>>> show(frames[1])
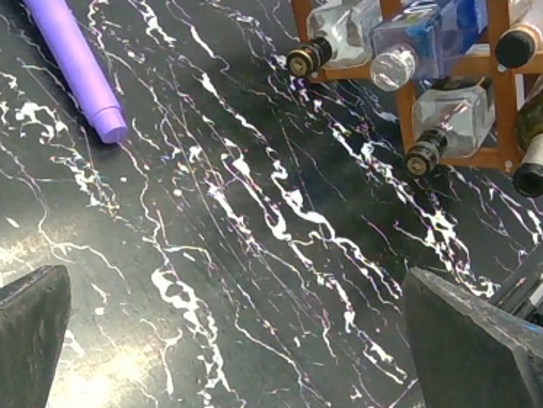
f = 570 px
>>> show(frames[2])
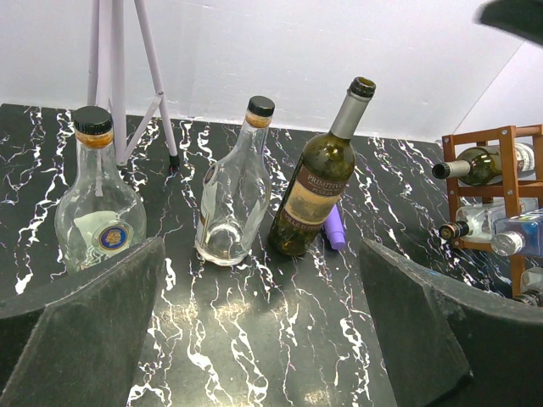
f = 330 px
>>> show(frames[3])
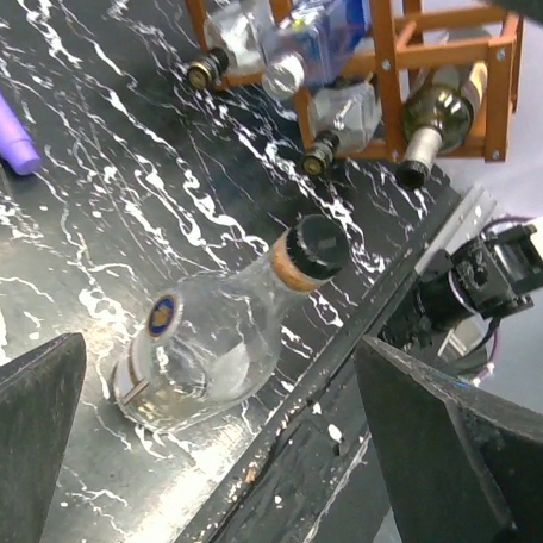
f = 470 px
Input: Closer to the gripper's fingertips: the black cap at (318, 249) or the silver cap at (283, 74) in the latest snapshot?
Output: the black cap
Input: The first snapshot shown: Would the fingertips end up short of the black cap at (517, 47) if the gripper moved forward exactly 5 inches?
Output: yes
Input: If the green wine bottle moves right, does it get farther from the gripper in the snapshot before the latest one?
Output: yes
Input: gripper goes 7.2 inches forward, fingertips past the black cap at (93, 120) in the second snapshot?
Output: yes
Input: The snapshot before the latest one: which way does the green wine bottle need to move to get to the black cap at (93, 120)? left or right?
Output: left
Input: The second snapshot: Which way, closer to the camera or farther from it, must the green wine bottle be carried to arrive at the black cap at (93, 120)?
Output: closer
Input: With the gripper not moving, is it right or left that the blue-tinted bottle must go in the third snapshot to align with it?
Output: left
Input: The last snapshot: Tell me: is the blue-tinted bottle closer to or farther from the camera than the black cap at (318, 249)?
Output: farther
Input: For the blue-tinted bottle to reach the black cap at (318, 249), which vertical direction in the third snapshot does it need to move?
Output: down
